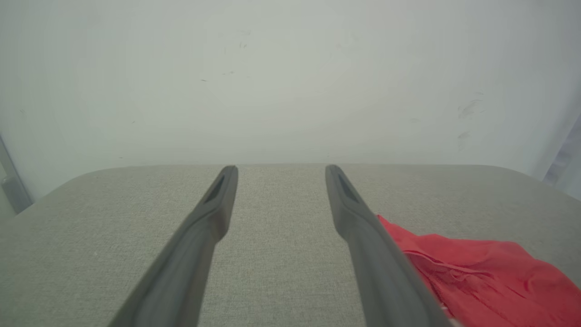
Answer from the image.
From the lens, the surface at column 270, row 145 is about 695 mm away.
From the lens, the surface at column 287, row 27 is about 568 mm away.
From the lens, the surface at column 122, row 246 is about 270 mm away.
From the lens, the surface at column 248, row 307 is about 214 mm away.
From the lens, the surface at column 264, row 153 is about 703 mm away.
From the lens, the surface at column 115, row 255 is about 257 mm away.
